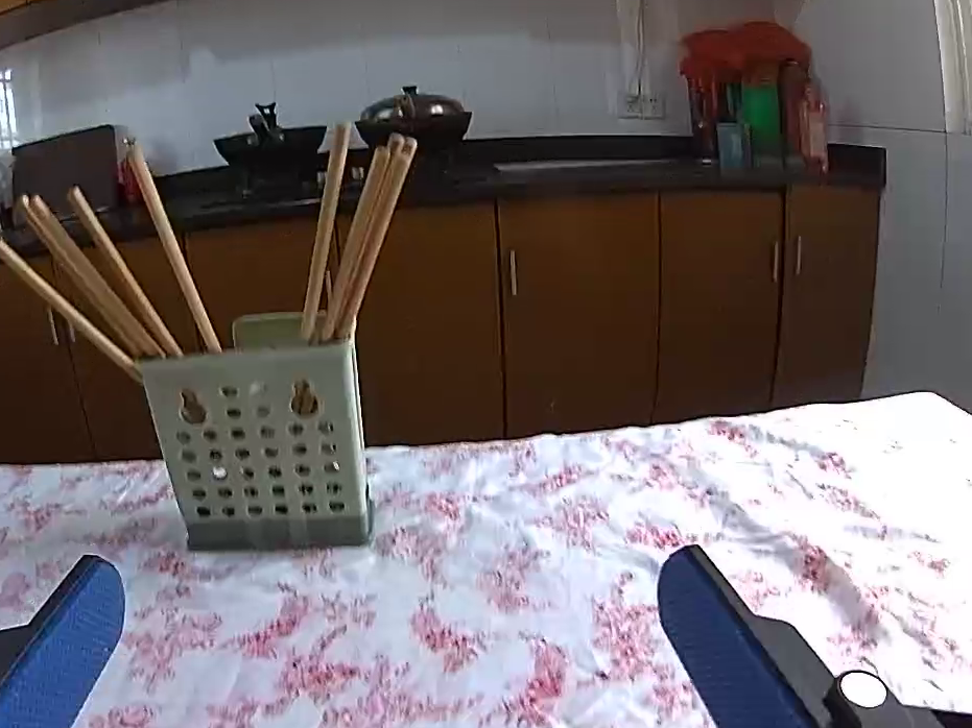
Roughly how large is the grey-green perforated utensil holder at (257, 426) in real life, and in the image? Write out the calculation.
Real size: about 15.4 cm
Edges: (243, 317), (267, 549)
Size in pixels = sqrt((267 - 243)^2 + (549 - 317)^2) = 233 px
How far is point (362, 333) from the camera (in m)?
1.56
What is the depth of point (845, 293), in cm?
149.6
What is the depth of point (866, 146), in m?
1.41
